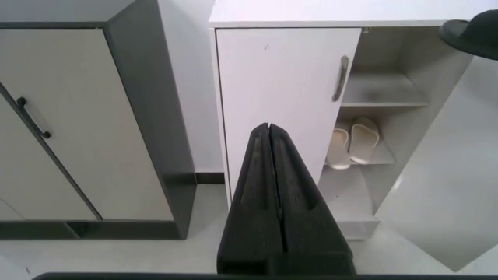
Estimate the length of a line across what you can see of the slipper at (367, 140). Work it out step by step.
Real span ≈ 7.9 cm
Edges: (351, 139), (378, 142)
Span in the image = √((378 − 351)² + (142 − 139)²) = 27 px
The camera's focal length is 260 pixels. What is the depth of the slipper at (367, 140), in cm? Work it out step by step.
Distance = focal length × real span / span in the image = 260 × 7.9 / 27 = 76.1 cm
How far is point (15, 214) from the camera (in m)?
0.833
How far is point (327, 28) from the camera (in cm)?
41.5
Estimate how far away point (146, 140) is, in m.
0.590
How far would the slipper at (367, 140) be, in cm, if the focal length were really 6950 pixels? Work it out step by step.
Distance = focal length × real span / span in the image = 6950 × 7.9 / 27 = 2033.5 cm
